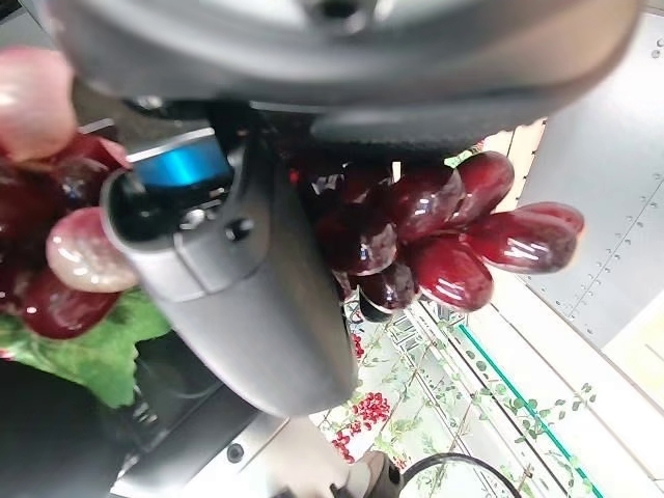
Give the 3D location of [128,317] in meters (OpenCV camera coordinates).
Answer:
(-0.067, 0.020, 0.103)

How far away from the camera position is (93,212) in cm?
7.3

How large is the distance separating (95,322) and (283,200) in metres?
0.072

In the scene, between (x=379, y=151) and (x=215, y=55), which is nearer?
(x=215, y=55)

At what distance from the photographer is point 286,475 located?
120 millimetres

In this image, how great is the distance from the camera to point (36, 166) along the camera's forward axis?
0.084 m

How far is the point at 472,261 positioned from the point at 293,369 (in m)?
0.070

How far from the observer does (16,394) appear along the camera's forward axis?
77mm

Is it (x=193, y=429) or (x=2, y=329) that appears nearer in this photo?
(x=2, y=329)

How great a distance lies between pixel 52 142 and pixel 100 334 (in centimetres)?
5.9

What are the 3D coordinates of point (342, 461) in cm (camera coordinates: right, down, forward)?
(0.6, 9.5, 14.5)

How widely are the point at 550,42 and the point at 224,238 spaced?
0.055 metres

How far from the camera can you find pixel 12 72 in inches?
2.70

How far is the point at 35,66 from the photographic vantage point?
69 mm

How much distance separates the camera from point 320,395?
0.235ft

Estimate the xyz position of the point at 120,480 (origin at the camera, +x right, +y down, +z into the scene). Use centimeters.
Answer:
(-7.1, 7.5, 10.4)

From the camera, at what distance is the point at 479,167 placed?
0.340 ft

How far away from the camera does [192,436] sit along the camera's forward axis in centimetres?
11.2

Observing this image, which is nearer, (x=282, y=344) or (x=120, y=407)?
(x=282, y=344)

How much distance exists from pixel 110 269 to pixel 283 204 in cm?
4.6

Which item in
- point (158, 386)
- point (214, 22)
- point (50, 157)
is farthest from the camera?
point (158, 386)

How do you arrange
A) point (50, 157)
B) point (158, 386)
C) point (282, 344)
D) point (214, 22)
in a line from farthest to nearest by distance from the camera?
point (158, 386) → point (50, 157) → point (282, 344) → point (214, 22)
